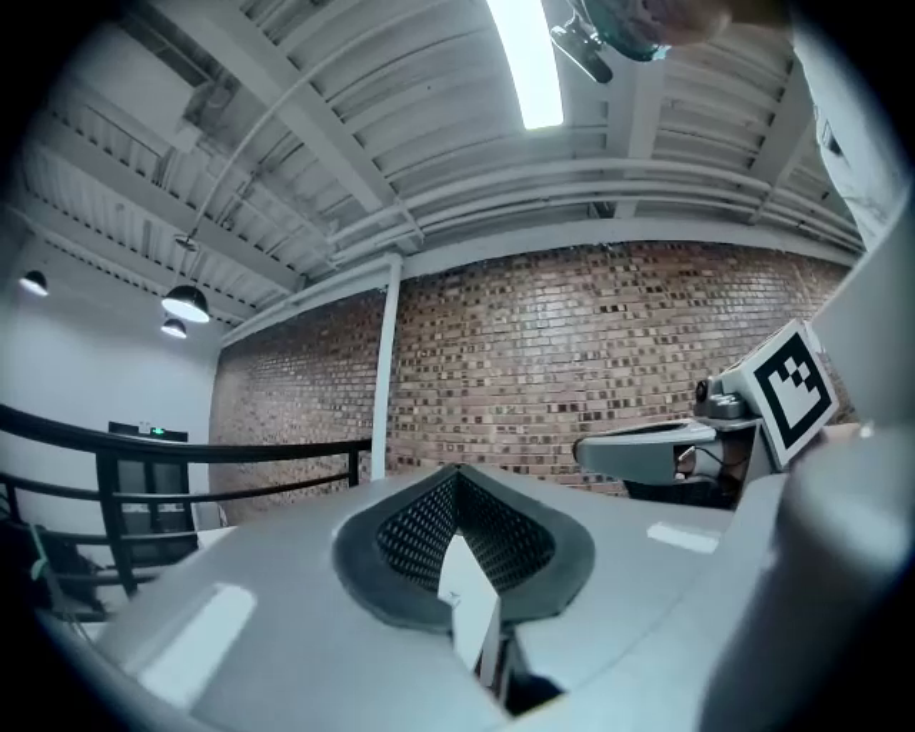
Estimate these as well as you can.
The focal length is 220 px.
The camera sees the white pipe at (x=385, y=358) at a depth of 152 cm.
